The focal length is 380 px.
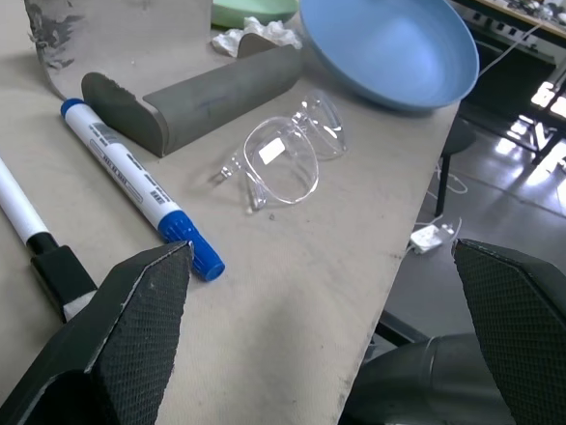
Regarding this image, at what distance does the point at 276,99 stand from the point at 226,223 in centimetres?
11.2

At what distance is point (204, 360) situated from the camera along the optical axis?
99 millimetres

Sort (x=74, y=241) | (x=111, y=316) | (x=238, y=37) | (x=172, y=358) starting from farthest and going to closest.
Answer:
(x=238, y=37), (x=74, y=241), (x=172, y=358), (x=111, y=316)

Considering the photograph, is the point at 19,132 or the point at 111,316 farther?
the point at 19,132

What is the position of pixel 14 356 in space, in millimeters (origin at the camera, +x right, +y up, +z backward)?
(-61, -33, -86)

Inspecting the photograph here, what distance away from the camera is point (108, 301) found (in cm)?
6.6

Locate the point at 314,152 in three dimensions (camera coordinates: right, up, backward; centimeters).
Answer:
(1.7, 3.1, -20.1)

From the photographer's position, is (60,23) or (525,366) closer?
(525,366)

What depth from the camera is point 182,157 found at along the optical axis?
0.171m

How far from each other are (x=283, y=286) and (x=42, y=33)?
145 millimetres

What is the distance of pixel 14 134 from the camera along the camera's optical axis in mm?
151

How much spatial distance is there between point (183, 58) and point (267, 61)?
0.200 ft

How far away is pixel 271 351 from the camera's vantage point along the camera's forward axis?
0.110 meters

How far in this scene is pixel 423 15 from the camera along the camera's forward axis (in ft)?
1.098

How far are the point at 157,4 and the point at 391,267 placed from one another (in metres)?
0.180

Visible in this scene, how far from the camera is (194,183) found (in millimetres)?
162

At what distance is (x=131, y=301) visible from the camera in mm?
66

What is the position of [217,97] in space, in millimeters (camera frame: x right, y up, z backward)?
(-30, 54, -180)

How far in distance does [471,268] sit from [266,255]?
72 mm

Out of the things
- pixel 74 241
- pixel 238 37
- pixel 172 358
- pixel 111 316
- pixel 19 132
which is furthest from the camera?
pixel 238 37

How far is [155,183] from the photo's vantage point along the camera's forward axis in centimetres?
14.1

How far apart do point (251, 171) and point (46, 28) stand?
0.340 ft
